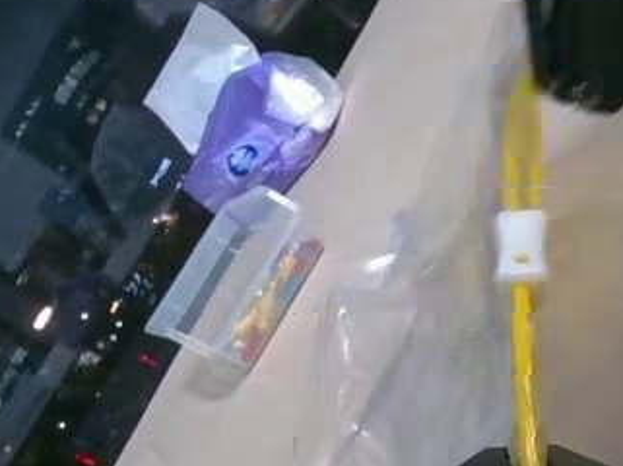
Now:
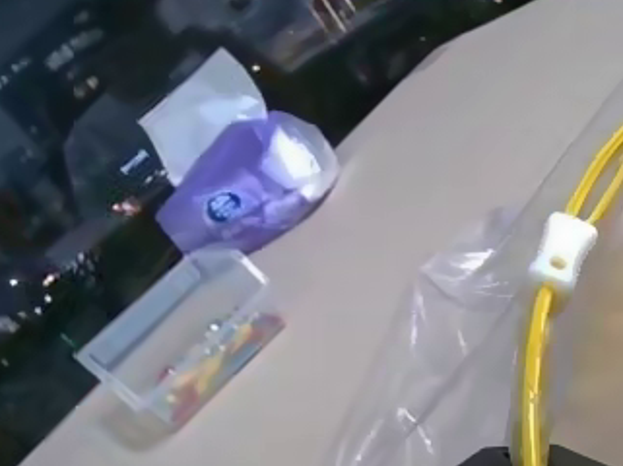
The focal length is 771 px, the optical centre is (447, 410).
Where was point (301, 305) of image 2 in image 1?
[335, 225]
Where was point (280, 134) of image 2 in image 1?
[277, 74]
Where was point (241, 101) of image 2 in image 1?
[232, 52]
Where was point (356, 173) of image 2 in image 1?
[360, 94]
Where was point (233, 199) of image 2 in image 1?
[250, 149]
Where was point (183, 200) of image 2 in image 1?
[204, 165]
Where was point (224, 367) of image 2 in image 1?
[278, 301]
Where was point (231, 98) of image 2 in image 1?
[222, 51]
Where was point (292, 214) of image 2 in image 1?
[308, 149]
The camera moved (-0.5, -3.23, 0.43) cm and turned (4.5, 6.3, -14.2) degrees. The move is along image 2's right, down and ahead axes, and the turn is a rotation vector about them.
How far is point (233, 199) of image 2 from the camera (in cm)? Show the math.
Same point in image 1: (250, 149)
Lens distortion: small
Corrected for the turn = (250, 149) rotated by (-4.5, -6.3, 14.2) degrees = (228, 157)
Disparity in y = 157 − 199 = -42 px
Pixels from centre = 157 − 410 = -253 px
Depth = (focal length × move down − pixels from centre × move ahead) / disparity = (771 × (-3.23) − (-253) × 0.43) / (-42) = (-2490.33 − (-108.79)) / (-42) = -2381.54 / (-42) = 56.7 cm
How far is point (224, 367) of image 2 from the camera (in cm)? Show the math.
Same point in image 1: (278, 301)
Lens distortion: small
Corrected for the turn = (278, 301) rotated by (-4.5, -6.3, 14.2) degrees = (215, 310)
Disparity in y = 310 − 367 = -57 px
Pixels from centre = 310 − 410 = -100 px
Depth = (focal length × move down − pixels from centre × move ahead) / disparity = (771 × (-3.23) − (-100) × 0.43) / (-57) = (-2490.33 − (-43)) / (-57) = -2447.33 / (-57) = 42.9 cm
